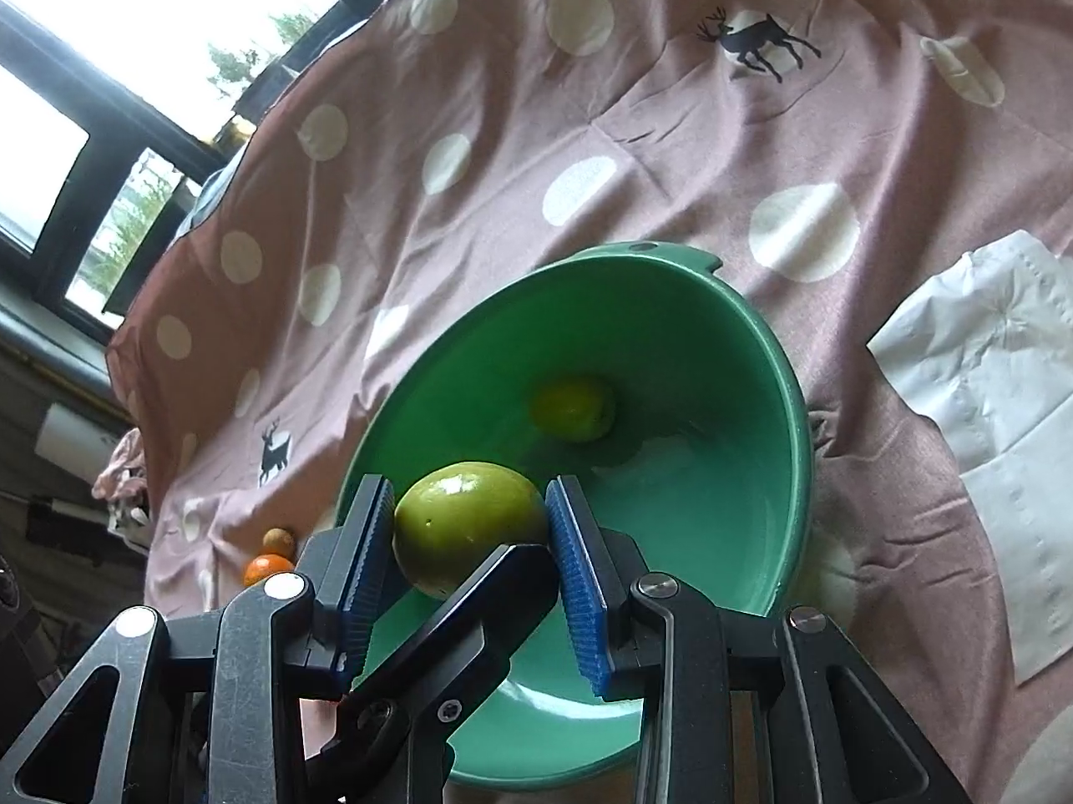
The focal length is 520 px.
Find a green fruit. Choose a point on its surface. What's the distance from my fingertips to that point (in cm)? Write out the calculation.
Where the fingertips would meet: pixel (476, 499), depth ≈ 12.9 cm
Green fruit: pixel (573, 408), depth ≈ 24.1 cm
Ahead = object depth − fingertip depth = 24.1 − 12.9 = 11.2 cm
Right of the fingertips ≈ 4.7 cm
Down from the fingertips ≈ -1.2 cm
Straight-line distance = √(ahead² + right² + down²) = √(11.2² + 4.7² + (-1.2)²) = 12.2 cm
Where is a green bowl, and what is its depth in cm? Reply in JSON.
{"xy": [703, 468], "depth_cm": 19.9}
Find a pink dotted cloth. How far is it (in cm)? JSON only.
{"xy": [545, 91], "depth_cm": 42.8}
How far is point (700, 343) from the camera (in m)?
0.188
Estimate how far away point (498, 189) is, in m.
0.439
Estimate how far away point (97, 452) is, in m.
1.070
